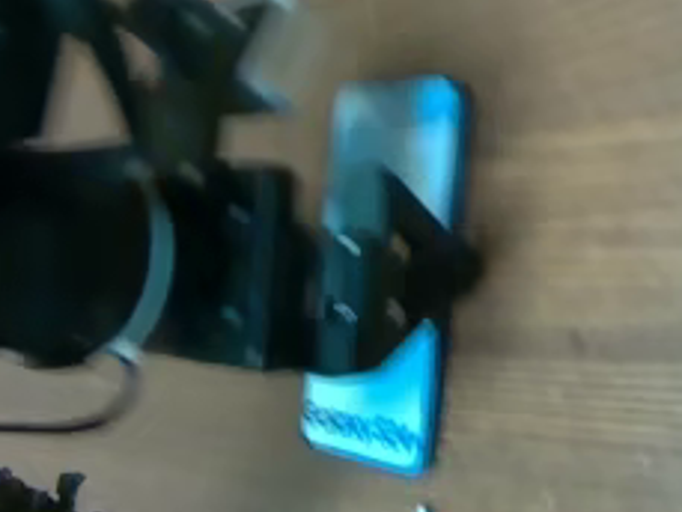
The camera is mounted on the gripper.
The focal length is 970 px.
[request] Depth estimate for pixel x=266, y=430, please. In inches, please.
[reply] Looks like 18.2 inches.
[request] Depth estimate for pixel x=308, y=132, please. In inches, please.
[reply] Looks like 18.1 inches.
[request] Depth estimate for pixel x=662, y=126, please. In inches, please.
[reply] Looks like 12.4 inches.
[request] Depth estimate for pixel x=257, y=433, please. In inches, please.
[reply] Looks like 18.3 inches.
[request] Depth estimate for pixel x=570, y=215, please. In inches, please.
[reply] Looks like 13.5 inches.
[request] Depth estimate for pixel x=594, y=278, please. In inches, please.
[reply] Looks like 13.1 inches.
